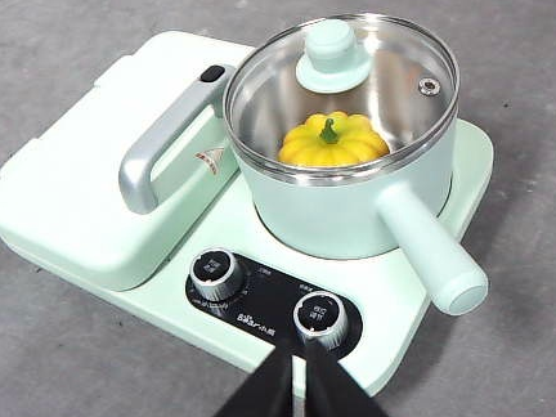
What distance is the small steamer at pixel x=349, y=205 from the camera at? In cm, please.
Roughly 35.5 cm
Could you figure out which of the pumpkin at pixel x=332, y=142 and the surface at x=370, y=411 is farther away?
The pumpkin at pixel x=332, y=142
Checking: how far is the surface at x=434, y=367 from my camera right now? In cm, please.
Roughly 39.9 cm
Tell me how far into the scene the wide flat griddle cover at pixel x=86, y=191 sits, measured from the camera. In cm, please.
Roughly 44.8 cm
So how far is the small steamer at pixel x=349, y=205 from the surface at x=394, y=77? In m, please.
Roughly 0.092 m
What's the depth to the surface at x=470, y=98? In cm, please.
Roughly 55.9 cm
